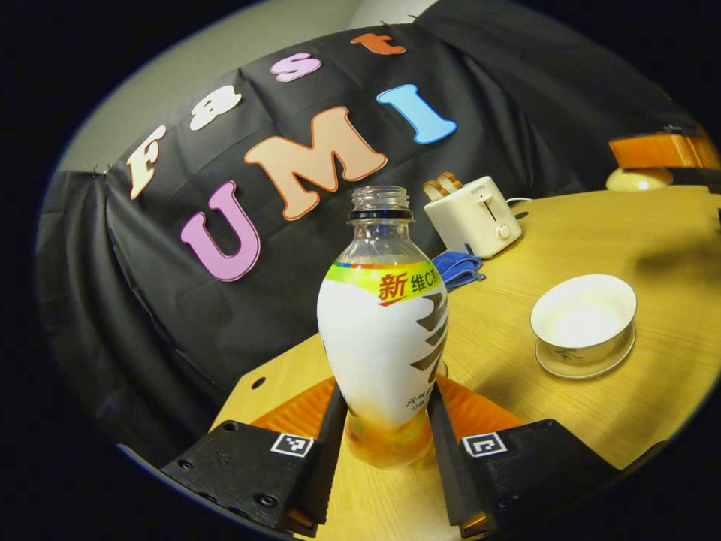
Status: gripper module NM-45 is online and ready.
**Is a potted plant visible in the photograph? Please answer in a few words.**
No, there is none.

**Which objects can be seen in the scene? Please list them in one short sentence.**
The scene contains a bottle, a toaster with bread, a blue cloth, a white bowl, a table, and colourful letters on a black curtain.

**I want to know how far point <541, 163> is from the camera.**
Roughly 0.628 metres.

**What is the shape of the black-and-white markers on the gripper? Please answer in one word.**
Square

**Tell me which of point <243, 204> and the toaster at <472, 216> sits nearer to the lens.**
The toaster at <472, 216>.

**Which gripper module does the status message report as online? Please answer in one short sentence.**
The status message reports that module NM-45 is online.

